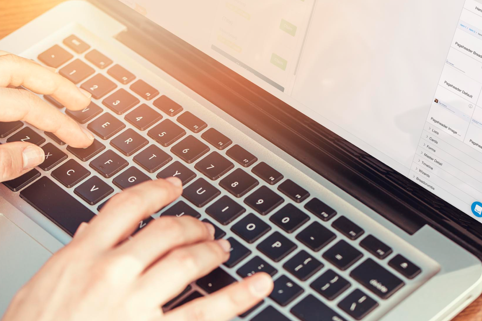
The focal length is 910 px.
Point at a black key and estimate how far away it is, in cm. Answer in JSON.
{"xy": [56, 204], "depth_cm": 57.1}
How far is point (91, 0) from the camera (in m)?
0.702
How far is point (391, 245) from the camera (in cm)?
54.5
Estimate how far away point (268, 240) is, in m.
0.542
